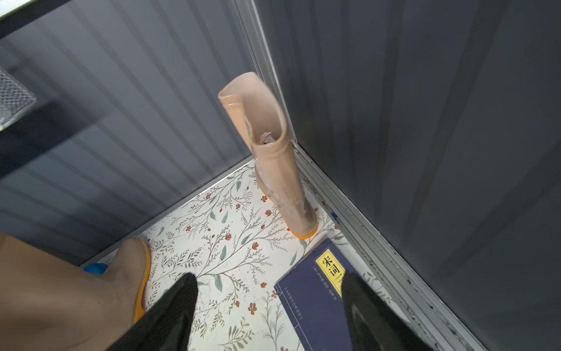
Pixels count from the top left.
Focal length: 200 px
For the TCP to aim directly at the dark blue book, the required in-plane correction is 6.0 centimeters right and 22.3 centimeters down.
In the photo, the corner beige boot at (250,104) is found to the left of the gripper.
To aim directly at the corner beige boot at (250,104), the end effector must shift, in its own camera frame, up.
